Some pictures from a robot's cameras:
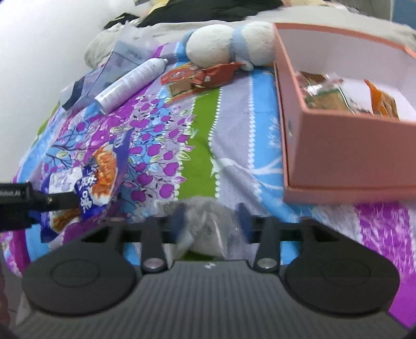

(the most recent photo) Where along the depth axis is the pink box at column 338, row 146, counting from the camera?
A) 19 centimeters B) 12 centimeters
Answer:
B
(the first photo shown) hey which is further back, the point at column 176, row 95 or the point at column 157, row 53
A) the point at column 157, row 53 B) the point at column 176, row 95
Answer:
A
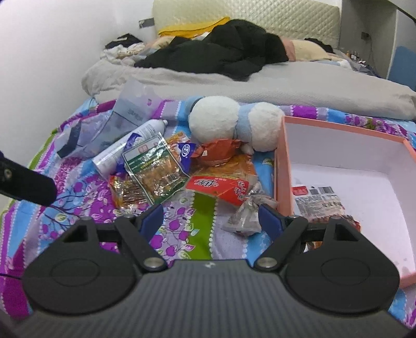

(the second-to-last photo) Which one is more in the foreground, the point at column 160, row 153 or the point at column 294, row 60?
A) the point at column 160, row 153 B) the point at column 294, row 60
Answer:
A
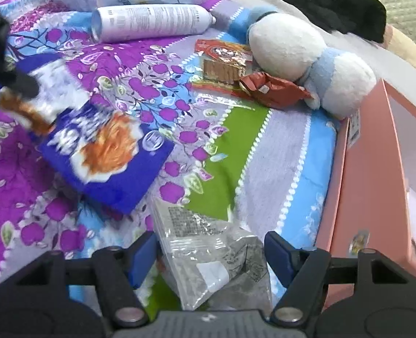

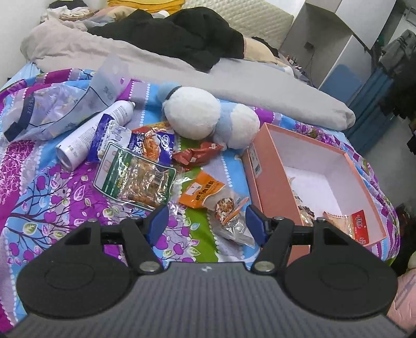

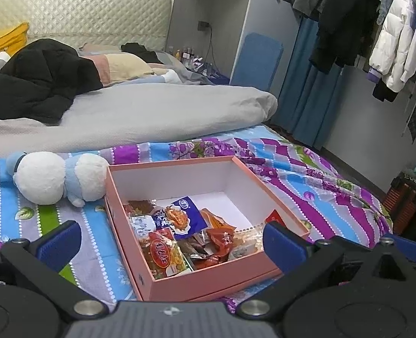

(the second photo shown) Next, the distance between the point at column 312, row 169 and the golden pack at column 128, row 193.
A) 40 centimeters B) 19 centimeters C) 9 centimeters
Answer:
A
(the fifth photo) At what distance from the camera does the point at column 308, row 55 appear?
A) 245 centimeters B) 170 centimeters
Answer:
A
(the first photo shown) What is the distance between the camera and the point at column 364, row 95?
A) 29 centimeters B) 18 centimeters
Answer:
A
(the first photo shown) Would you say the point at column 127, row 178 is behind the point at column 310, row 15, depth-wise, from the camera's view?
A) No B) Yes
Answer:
A
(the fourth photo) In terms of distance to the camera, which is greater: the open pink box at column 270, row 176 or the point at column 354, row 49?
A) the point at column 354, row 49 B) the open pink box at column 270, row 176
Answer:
A
